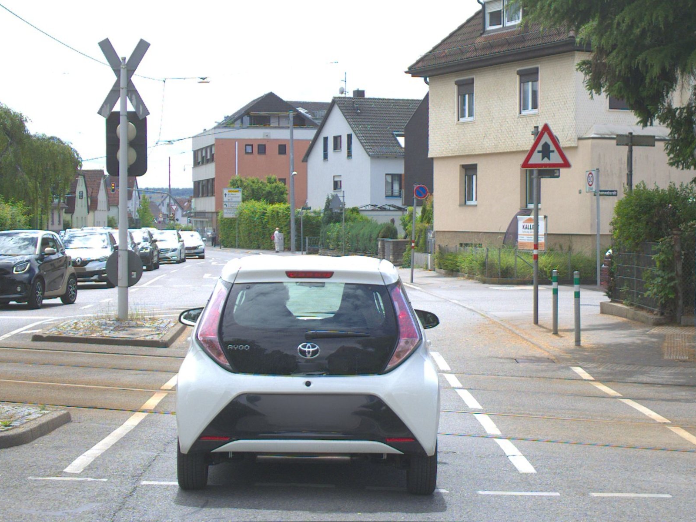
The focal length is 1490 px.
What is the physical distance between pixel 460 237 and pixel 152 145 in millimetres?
28634

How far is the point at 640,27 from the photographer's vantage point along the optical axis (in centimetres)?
2199

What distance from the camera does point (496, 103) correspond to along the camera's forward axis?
48447 mm

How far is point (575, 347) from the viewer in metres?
20.2

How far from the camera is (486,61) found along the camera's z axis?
158ft

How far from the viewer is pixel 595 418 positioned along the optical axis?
1350 centimetres

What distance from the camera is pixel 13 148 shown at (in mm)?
67846

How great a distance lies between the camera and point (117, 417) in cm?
1324

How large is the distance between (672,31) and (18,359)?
34.5 ft

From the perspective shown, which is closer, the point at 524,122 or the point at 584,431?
the point at 584,431

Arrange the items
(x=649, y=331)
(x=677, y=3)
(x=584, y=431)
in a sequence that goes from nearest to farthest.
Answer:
(x=584, y=431) < (x=677, y=3) < (x=649, y=331)

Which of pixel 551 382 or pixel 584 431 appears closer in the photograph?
pixel 584 431

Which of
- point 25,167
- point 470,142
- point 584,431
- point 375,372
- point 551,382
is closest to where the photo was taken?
point 375,372

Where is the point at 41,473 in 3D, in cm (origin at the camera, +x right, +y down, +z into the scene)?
(-202, 139, 981)

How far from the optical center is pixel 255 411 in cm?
845

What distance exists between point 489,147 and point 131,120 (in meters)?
27.3

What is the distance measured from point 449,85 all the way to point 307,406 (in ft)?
143

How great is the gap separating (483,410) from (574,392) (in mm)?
2147

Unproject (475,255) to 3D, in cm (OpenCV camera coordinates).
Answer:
(391, -17, 4576)

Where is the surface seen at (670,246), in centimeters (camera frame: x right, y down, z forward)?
(491, -22, 2273)

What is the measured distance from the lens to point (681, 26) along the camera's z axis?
21915 millimetres

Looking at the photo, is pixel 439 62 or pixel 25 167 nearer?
pixel 439 62

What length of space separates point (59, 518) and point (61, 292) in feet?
70.7
